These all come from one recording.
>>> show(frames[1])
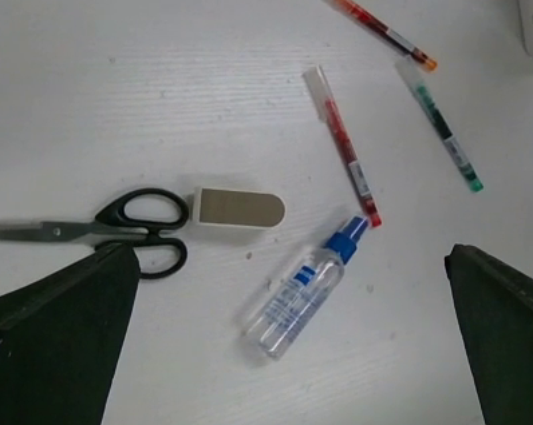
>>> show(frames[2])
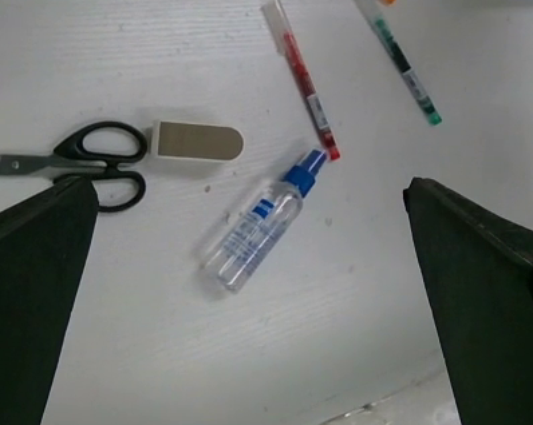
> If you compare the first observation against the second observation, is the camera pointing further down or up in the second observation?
down
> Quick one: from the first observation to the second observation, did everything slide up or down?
up
